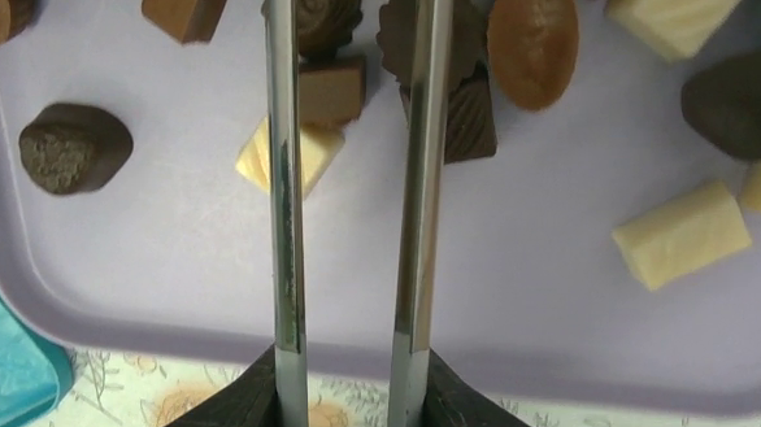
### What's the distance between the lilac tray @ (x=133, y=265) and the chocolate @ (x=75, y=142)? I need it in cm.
5.2 centimeters

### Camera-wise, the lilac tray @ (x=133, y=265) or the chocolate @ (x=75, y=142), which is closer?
The chocolate

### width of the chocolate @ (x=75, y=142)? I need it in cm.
3.3 centimeters

